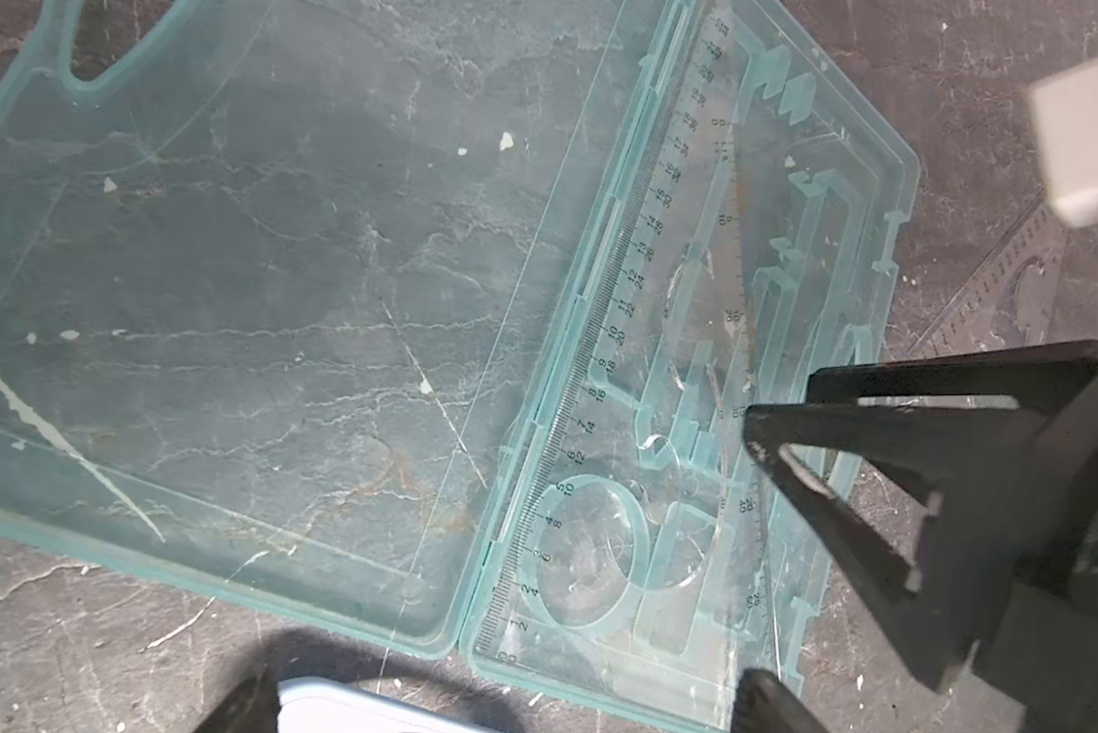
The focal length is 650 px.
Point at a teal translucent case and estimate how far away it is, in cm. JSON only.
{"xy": [348, 300], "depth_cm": 18.5}
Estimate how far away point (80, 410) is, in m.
0.154
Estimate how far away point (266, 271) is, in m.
0.175
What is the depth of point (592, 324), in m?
0.226
